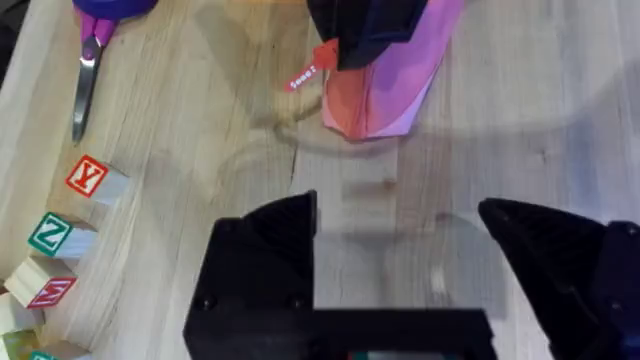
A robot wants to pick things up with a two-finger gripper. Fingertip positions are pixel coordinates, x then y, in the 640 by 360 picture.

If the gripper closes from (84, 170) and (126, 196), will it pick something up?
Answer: Yes

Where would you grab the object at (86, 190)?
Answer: [[100, 150], [118, 215]]

